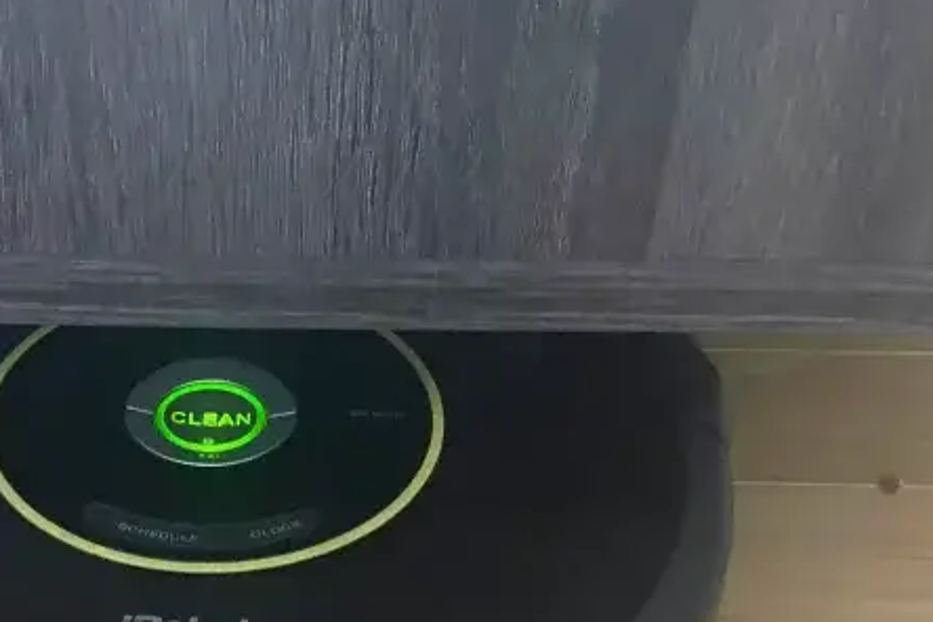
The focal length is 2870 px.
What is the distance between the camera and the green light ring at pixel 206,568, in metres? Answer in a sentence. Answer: The green light ring at pixel 206,568 has a depth from the camera of 0.947 metres.
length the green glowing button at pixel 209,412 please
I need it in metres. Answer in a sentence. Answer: Tip to tip, the green glowing button at pixel 209,412 measures about 0.059 metres.
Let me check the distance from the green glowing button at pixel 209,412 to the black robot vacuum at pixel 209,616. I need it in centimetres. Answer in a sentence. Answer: The green glowing button at pixel 209,412 and the black robot vacuum at pixel 209,616 are 8.9 centimetres apart.
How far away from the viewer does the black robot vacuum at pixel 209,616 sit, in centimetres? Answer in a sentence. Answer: Along the camera's viewing axis, the black robot vacuum at pixel 209,616 is 93.2 centimetres out.
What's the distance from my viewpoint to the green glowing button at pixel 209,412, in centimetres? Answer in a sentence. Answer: The distance between the lens and the green glowing button at pixel 209,412 is 99.0 centimetres.
